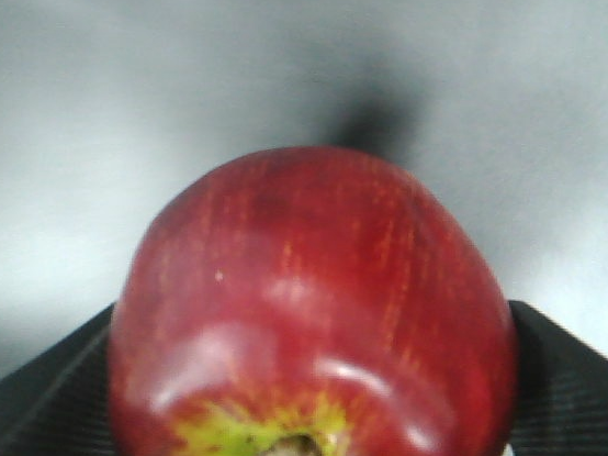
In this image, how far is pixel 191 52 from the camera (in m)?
0.17

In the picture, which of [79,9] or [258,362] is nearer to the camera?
[258,362]

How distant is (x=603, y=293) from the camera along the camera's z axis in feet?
0.57

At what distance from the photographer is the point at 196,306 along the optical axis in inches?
3.26

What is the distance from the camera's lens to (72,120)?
0.19 m

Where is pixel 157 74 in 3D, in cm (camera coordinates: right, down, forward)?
(-4.7, -5.0, 17.7)

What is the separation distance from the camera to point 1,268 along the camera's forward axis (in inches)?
8.20

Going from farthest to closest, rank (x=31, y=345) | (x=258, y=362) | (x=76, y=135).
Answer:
(x=31, y=345) > (x=76, y=135) > (x=258, y=362)

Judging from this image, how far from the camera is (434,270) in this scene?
0.09 meters

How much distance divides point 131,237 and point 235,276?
0.12 metres

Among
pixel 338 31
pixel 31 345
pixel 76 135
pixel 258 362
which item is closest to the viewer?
pixel 258 362

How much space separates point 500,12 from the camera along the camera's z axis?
0.15m

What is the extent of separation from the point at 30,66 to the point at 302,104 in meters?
0.09

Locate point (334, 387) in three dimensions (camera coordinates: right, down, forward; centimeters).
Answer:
(0.4, 2.3, 7.9)

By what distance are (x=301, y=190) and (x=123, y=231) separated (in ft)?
0.39

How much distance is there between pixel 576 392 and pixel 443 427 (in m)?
0.02

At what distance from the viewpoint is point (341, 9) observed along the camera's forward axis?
16.1 cm

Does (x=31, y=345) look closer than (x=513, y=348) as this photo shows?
No

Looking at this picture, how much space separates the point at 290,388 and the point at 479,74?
0.387ft

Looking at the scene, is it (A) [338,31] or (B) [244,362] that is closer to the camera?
(B) [244,362]

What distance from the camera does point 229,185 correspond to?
96mm

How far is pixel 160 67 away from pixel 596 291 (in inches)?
6.12

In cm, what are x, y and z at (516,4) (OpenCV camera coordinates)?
(6.0, -6.3, 15.2)
